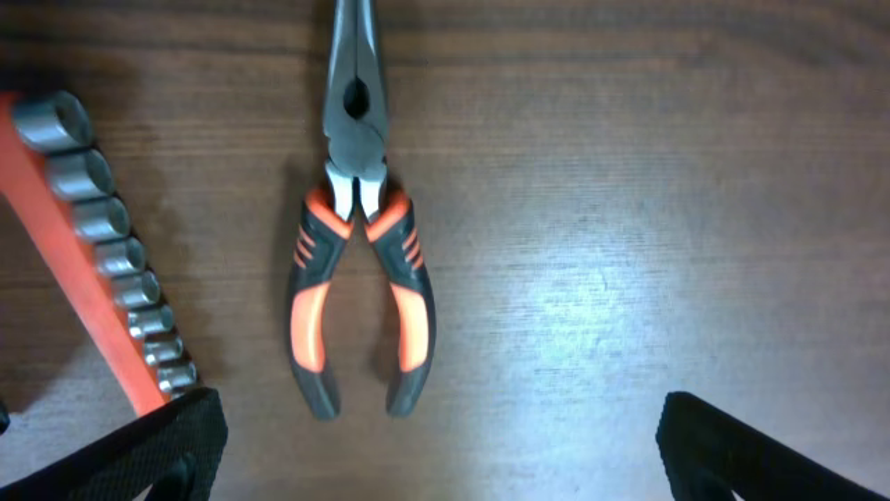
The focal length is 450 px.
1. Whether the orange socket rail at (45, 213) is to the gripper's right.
no
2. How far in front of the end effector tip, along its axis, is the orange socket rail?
0.050 metres
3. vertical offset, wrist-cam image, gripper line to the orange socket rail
up: 0.027 metres
